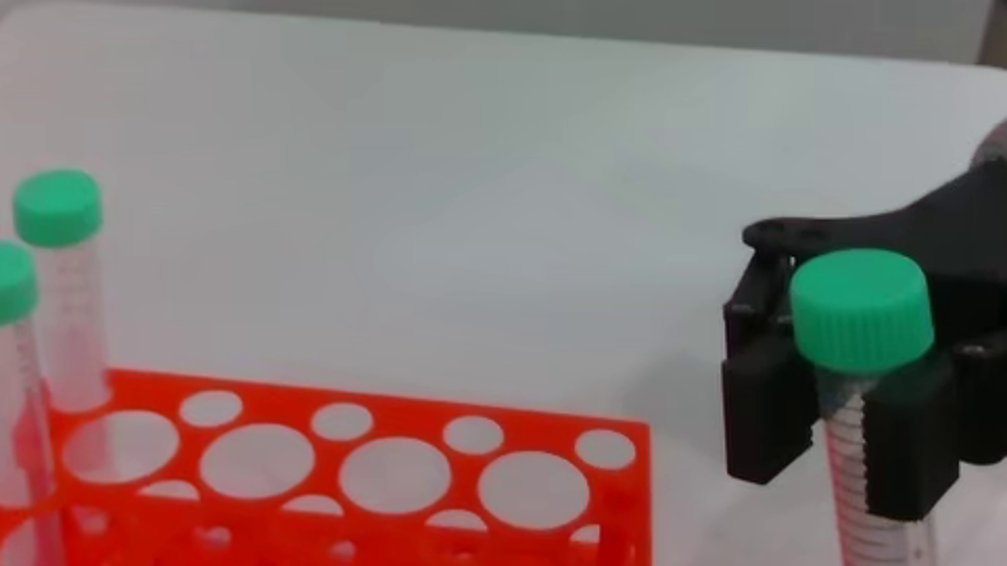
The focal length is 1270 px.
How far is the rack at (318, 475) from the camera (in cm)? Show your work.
Physical size ≈ 15.0 cm
Edges: (61, 479), (650, 479)
Size in the image = 650 - 61 = 589 px
Depth = focal length · physical size / size in the image = 1270 · 15.0 / 589 = 32.3 cm
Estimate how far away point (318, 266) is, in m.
0.558
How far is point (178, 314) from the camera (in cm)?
52.1
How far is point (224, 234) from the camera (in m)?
0.576
